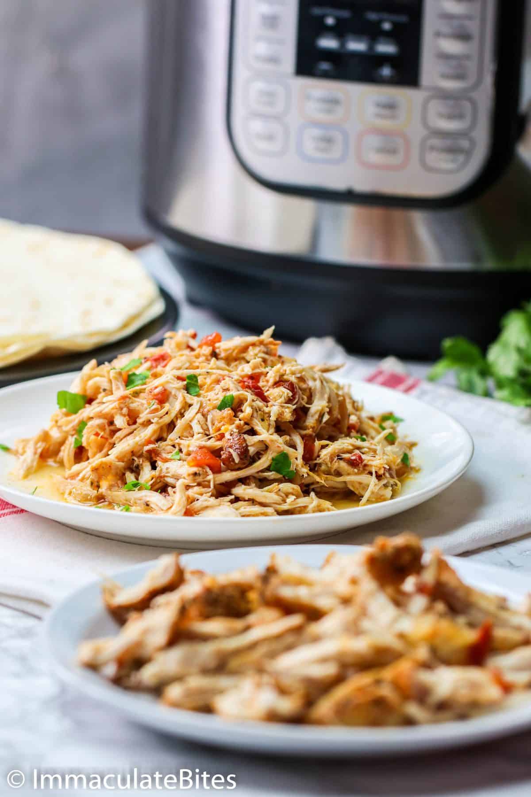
Prompt: How long is the control panel button at <447, 152> in reality? [mm] Number only.
Response: 29

Prompt: What depth would a depth sensor at the camera report for the shredded chicken at <217, 433>? [mm] Number only.
Response: 620

Prompt: the depth at the control panel button at <447, 152>? [mm] Number only.
Response: 815

Prompt: What size is the shredded chicken at <217, 433> along its longest edge? [mm] Number only.
Response: 169

